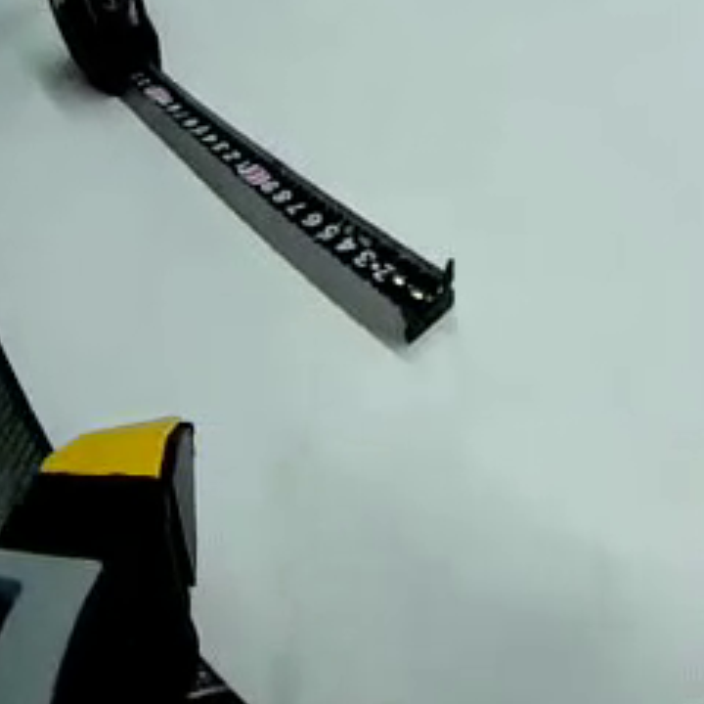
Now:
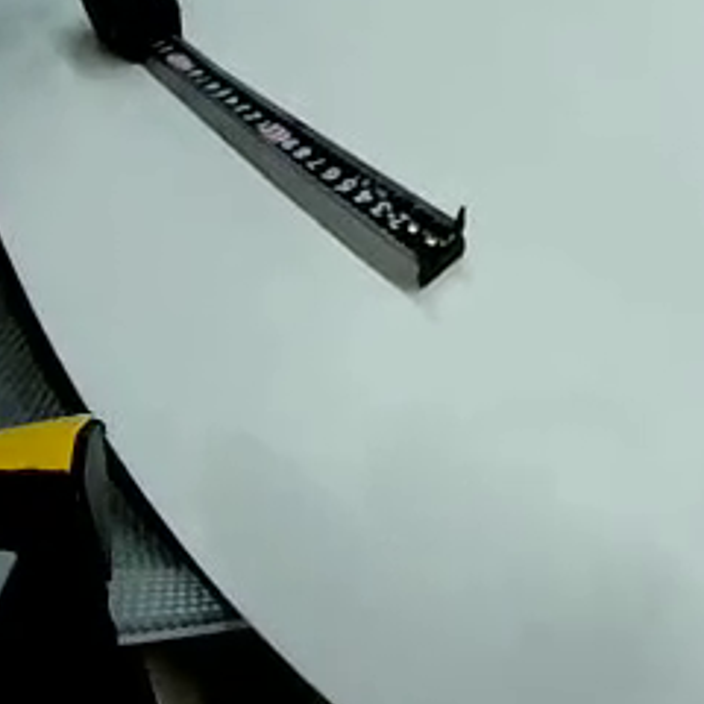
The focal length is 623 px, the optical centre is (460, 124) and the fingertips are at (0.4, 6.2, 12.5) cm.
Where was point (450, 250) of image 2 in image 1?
[438, 305]
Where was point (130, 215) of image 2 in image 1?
[106, 262]
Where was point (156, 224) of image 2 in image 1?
[132, 272]
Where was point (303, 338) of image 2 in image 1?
[284, 398]
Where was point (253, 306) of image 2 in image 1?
[232, 362]
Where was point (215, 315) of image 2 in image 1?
[193, 371]
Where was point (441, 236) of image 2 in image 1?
[428, 289]
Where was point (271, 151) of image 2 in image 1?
[249, 193]
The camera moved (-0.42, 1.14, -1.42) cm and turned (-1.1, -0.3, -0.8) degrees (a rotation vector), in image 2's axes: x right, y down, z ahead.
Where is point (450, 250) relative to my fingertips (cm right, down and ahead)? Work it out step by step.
In image 1: (438, 305)
Lens distortion: too large to triangulate
Depth ≈ 22.9 cm
Right of the camera = (x - centre x) × depth / focal length = (450 - 460) × 22.9 / 623 = -0.4 cm
Down from the camera = (y - centre y) × depth / focal length = (250 - 124) × 22.9 / 623 = 4.6 cm
From the fingertips = (right, down, depth) - fingertips = (-0.4, 4.6, 22.9) - (0.4, 6.2, 12.5) = (-0.8, -1.6, 10.4) cm
Is that point where the fingertips would close? no
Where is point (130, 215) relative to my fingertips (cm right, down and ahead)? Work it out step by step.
In image 1: (106, 262)
Lens distortion: too large to triangulate
Depth ≈ 24.4 cm
Right of the camera ≈ -14.5 cm
Down from the camera ≈ 4.0 cm
From the fingertips = (right, down, depth) - fingertips = (-14.5, 4.0, 24.4) - (0.4, 6.2, 12.5) = (-14.9, -2.2, 11.9) cm
Is that point where the fingertips would close? no
